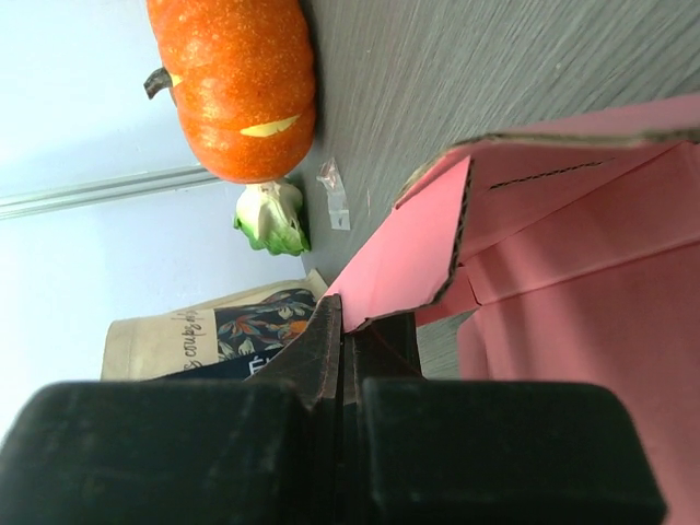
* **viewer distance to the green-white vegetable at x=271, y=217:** 22.7 inches
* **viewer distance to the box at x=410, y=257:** 3.4 inches
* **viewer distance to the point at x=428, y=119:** 8.8 inches
